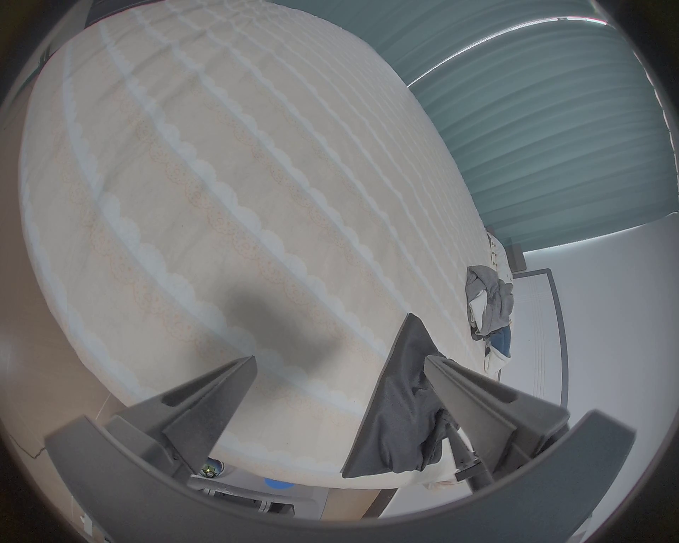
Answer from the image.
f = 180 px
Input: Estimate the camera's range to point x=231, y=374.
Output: Maybe 2.6 inches.
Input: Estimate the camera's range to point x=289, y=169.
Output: Maybe 6.9 inches.
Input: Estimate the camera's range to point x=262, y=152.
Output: Maybe 6.2 inches.
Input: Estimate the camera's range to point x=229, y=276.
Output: Maybe 5.0 inches.
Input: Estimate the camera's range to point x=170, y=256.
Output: Maybe 4.0 inches.
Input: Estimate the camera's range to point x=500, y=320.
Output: Maybe 17.0 inches.
